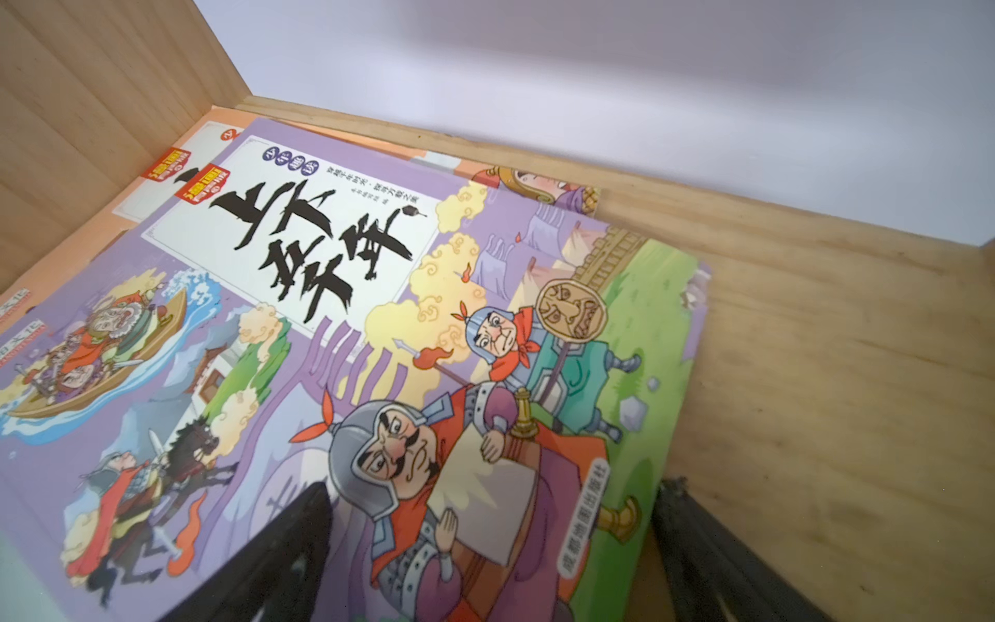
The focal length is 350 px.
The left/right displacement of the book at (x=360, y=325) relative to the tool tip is 4 centimeters to the left.
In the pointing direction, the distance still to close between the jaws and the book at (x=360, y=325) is 4 centimeters.
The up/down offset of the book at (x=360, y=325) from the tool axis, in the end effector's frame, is 3 centimeters up.
